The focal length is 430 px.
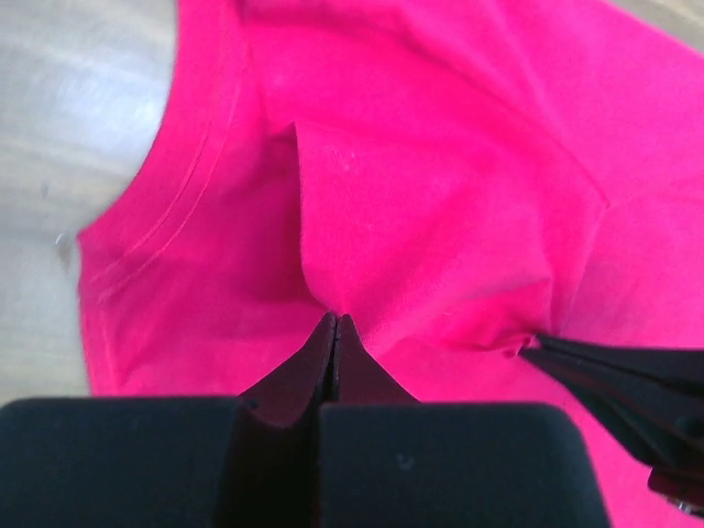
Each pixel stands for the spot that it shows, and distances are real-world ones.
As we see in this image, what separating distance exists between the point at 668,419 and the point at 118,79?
0.834 feet

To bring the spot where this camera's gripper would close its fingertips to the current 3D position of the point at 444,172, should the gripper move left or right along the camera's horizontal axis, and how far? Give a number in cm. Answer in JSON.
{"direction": "right", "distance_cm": 5.2}

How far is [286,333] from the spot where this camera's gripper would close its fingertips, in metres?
0.066

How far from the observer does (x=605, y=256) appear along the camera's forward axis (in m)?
0.277

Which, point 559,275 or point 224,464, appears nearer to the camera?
point 224,464

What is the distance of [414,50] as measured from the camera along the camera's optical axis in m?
0.203

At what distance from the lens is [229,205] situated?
19.1cm

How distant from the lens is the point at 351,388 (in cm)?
8.3

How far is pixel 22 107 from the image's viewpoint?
160 millimetres

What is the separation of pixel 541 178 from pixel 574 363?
10.4 cm

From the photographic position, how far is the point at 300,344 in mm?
209

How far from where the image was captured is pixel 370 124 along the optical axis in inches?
8.10

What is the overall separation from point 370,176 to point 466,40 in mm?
83

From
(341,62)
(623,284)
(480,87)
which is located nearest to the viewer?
(341,62)

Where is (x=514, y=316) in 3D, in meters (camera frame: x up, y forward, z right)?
(-0.026, 0.238, 0.088)

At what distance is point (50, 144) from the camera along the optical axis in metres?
0.166

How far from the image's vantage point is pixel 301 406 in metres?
0.073

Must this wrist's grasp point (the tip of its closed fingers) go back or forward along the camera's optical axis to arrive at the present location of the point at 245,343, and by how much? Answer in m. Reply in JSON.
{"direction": "forward", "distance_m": 0.056}

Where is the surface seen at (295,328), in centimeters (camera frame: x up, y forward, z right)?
(-2.8, 20.8, -2.9)

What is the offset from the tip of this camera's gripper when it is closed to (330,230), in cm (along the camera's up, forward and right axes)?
(3.6, 4.6, -0.5)

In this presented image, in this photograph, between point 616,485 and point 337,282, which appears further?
point 616,485

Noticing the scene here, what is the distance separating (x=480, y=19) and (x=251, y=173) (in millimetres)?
134

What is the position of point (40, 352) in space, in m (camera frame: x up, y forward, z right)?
(-0.035, 0.180, -0.133)

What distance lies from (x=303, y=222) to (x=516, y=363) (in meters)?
0.160

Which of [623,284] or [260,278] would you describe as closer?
[260,278]

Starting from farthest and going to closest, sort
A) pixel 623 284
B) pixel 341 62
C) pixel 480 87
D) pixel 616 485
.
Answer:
pixel 616 485
pixel 623 284
pixel 480 87
pixel 341 62
